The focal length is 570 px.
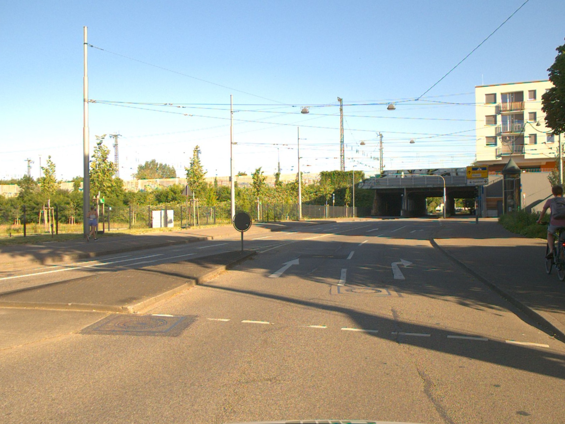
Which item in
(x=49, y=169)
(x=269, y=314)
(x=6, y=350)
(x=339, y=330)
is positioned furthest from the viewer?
(x=49, y=169)

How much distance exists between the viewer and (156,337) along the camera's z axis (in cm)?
690

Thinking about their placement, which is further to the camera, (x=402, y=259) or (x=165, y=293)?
(x=402, y=259)

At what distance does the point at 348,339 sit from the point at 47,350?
3379 millimetres

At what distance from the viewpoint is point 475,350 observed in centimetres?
625

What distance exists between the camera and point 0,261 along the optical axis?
20163mm

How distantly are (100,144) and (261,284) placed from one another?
24.4 m

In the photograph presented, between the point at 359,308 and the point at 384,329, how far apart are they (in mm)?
1499

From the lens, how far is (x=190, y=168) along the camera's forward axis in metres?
44.9

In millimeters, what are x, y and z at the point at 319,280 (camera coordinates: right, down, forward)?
(810, 1434, 12572)

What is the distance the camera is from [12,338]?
6.88 metres

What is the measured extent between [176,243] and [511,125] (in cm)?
6173

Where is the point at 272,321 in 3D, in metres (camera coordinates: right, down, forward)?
(-0.13, 1.43, 7.82)

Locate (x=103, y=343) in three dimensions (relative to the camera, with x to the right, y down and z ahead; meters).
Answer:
(-2.08, 1.46, 6.70)

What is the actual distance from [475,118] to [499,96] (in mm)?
4186

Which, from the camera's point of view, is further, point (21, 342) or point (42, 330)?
point (42, 330)

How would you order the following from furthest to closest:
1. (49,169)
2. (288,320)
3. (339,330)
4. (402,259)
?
(49,169), (402,259), (288,320), (339,330)

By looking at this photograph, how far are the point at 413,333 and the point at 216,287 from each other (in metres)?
5.45

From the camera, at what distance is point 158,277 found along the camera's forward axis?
12702 millimetres

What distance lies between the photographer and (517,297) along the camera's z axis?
9704 millimetres

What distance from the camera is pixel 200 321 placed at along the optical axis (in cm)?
792

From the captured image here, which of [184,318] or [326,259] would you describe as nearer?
[184,318]

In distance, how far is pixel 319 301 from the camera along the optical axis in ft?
31.4
